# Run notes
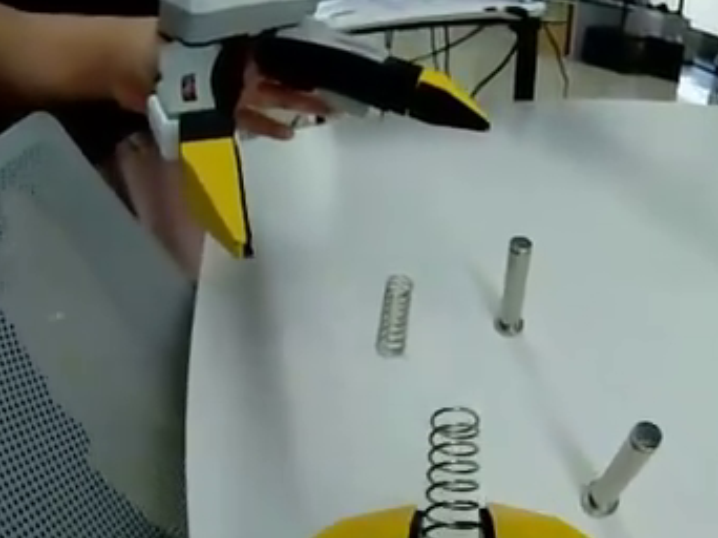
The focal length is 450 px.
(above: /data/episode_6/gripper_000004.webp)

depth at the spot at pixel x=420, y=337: 24.4cm
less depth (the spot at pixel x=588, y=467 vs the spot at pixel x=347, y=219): the spot at pixel x=588, y=467
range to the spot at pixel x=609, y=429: 17.7cm
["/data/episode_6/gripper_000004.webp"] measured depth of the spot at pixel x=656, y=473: 15.3cm
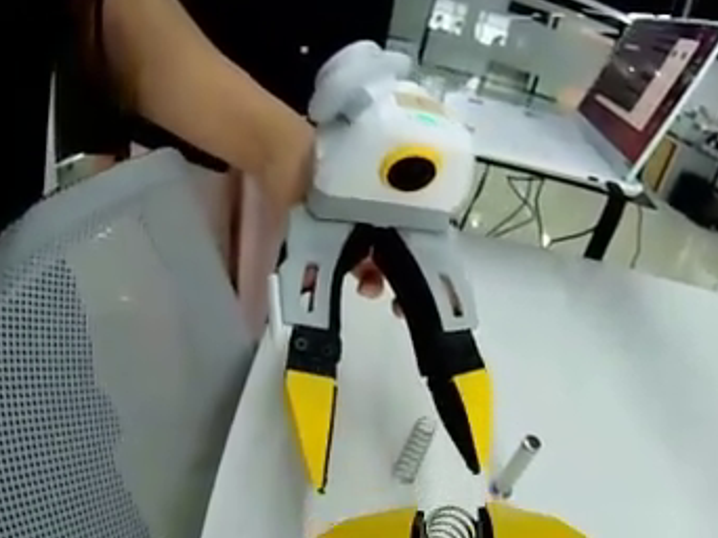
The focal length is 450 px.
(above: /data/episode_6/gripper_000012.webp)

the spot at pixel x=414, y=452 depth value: 28.1cm
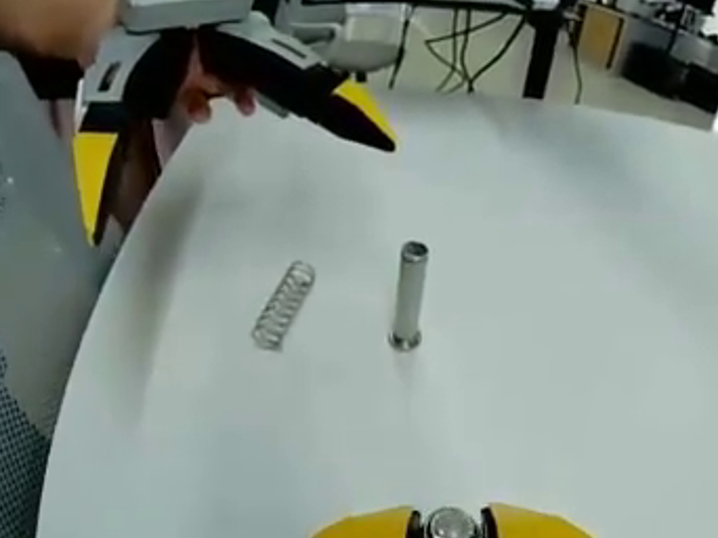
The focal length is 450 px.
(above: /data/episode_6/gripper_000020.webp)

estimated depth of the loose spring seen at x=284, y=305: 23.7cm
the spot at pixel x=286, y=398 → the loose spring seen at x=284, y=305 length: 5.6cm
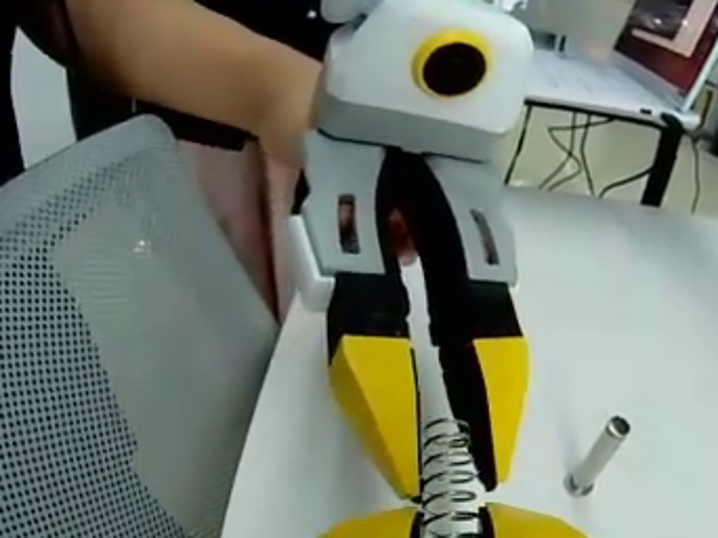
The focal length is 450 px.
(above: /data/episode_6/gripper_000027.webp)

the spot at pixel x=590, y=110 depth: 38.4cm
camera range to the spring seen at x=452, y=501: 10.9cm
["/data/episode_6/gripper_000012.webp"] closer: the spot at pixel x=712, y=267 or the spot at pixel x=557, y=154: the spot at pixel x=557, y=154
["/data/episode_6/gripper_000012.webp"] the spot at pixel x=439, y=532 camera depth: 10.7cm
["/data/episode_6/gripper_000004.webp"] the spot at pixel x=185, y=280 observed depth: 31.1cm
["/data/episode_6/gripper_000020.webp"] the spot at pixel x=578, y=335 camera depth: 22.4cm
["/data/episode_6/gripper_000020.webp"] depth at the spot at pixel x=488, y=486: 16.0cm
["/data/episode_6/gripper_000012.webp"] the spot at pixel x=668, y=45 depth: 44.9cm
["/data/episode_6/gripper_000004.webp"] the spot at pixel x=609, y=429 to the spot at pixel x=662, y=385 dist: 4.6cm
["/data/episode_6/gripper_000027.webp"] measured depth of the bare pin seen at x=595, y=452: 18.0cm
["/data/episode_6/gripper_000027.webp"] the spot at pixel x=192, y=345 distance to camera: 24.1cm
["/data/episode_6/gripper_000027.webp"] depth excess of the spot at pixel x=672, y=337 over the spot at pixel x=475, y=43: 16.6cm
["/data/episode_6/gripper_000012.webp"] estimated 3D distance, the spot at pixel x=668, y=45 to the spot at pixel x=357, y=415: 60.9cm
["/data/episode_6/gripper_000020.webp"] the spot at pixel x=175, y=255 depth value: 28.0cm
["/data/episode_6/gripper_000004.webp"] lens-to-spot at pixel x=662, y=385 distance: 19.0cm
